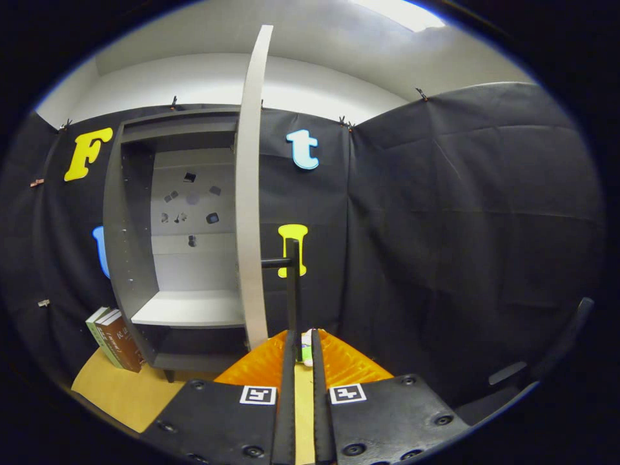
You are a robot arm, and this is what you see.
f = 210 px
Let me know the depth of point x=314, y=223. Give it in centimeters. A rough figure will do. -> ~116 cm
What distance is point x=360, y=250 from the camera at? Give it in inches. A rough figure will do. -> ~47 in
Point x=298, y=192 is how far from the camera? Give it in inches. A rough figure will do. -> ~44 in
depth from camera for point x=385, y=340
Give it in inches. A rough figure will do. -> ~39 in
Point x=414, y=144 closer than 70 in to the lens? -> yes
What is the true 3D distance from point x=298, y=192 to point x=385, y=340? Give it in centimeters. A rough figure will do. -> ~106 cm
